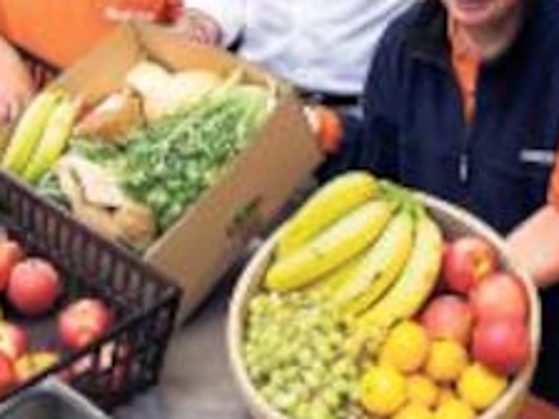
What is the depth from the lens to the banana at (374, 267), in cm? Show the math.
Opposite edges: (415, 218), (337, 306)
Actual size across the line of sight ≈ 16.9 cm
Apparent size = √((415 − 337)² + (306 − 218)²) = 118 px
Focal length ≈ 1210 px
Depth = focal length × actual size ÷ apparent size = 1210 × 16.9 ÷ 118 = 173.3 cm
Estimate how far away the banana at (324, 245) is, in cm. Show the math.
Opposite edges: (269, 289), (393, 209)
Actual size across the line of sight ≈ 21.3 cm
Apparent size = √((393 − 269)² + (289 − 209)²) = 148 px
Depth = focal length × actual size ÷ apparent size = 1210 × 21.3 ÷ 148 = 174.1 cm
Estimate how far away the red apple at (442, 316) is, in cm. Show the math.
Opposite edges: (419, 319), (473, 319)
Actual size across the line of sight ≈ 7.4 cm
Apparent size = 473 − 419 = 54 px
Depth = focal length × actual size ÷ apparent size = 1210 × 7.4 ÷ 54 = 165.8 cm
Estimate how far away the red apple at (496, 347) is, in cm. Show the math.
Opposite edges: (469, 347), (530, 347)
Actual size across the line of sight ≈ 7.9 cm
Apparent size = 530 − 469 = 61 px
Depth = focal length × actual size ÷ apparent size = 1210 × 7.9 ÷ 61 = 156.7 cm
